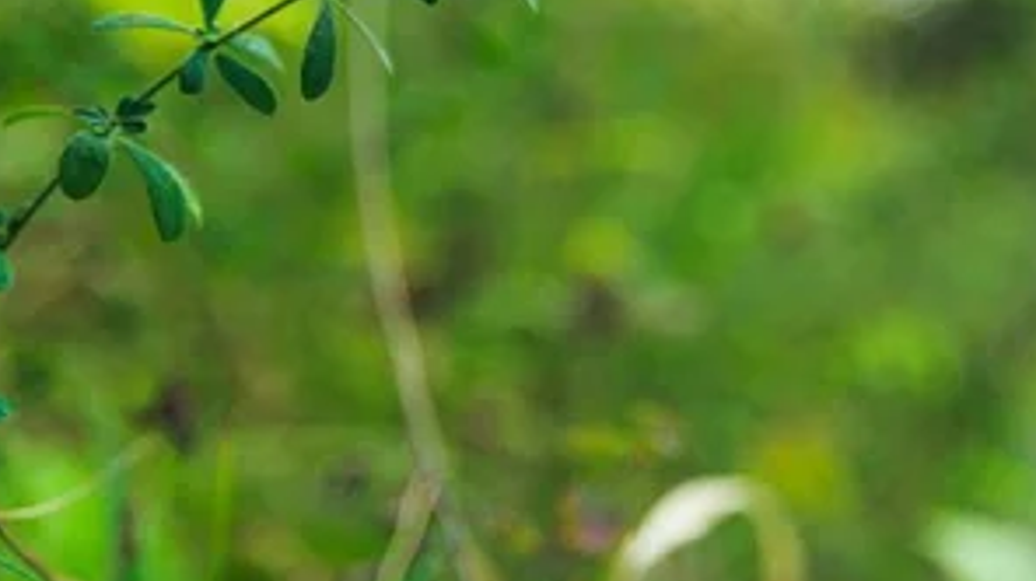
**What distance is the sprig of leaves from the camera at?**
Roughly 383 millimeters from the viewpoint.

**What's the camera's distance to the curved stem at pixel <29, 218>?**
It's 404 millimeters away.

**Give me the range from the camera to the leaf pair at pixel <148, 166>.**
Roughly 380 millimeters from the viewpoint.

**Q: distance between the leaf pair at pixel <148, 166> and the sprig of leaves at pixel <250, 85>?**
About 17 millimeters, straight-line.

